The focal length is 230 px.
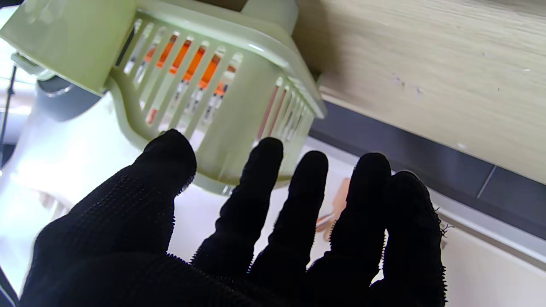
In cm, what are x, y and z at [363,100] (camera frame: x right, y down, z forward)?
(18.0, -10.6, 43.1)

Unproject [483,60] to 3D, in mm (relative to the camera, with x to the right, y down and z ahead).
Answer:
(174, -78, 184)

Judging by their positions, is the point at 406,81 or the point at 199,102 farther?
the point at 406,81

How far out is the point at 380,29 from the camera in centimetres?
20.6

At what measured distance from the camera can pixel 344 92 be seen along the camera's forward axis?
429mm

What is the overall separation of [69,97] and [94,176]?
0.733 m

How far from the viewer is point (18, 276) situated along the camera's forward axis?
3.180 ft

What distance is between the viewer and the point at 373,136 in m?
0.541

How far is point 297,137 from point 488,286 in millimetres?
464

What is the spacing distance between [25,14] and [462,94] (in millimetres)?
444

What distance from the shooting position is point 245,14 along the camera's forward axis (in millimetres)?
221

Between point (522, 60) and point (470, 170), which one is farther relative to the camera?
point (470, 170)

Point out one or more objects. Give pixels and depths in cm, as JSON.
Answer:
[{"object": "basket", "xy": [239, 77], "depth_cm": 21.1}]

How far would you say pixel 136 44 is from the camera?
0.252 metres

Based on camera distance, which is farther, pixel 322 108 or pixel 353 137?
pixel 353 137

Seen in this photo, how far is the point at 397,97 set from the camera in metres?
0.340

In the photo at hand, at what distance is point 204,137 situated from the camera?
0.213 metres

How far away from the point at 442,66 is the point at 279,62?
0.502 feet
